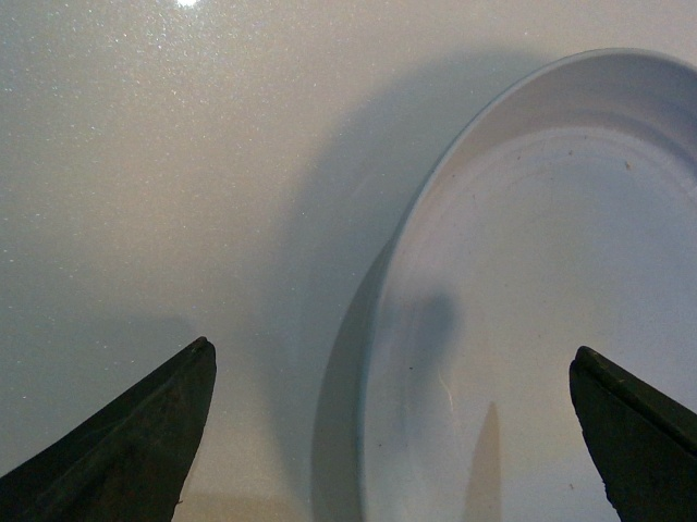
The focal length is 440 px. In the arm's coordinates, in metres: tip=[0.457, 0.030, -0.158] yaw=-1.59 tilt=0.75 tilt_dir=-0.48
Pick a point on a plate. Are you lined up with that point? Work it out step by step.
Plate: at (545, 283)
Going straight down, the gripper lands at: (350, 352)
Offset right in the image: about 0.063 m
Offset up in the image: about 0.021 m
Image right, in the arm's axes = (cos(yaw), sin(yaw)) = (cos(-1.59), sin(-1.59)) = (-0.019, -1.000)
Image up, in the arm's axes = (-sin(yaw), cos(yaw)) = (1.000, -0.019)
Move = offset right * image right + offset up * image up = 0.063 * (-0.019, -1.000) + 0.021 * (1.000, -0.019) = (0.020, -0.063) m
Goal = tip + move = (0.457, 0.030) + (0.020, -0.063) = (0.477, -0.033) m
Distance to move = sqrt(0.020^2 + (-0.063)^2) = 0.066 m
Lined up (within 0.02 m)? 0.066 >= 0.02, so no
